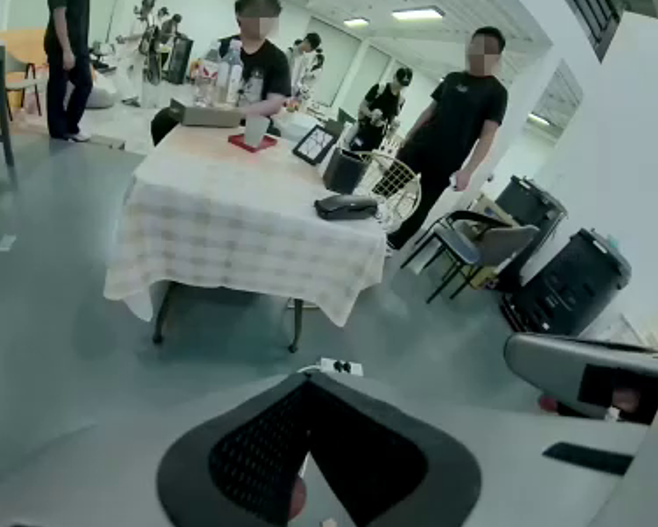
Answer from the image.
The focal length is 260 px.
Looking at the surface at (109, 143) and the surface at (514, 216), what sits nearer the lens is the surface at (109, 143).
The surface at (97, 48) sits 2.67m from the camera.
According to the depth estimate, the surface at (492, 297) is 2.26m from the camera.
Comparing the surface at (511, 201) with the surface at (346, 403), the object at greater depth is the surface at (511, 201).
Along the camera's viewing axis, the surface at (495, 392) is 1.31m out.
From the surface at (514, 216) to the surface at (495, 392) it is 1.68m.
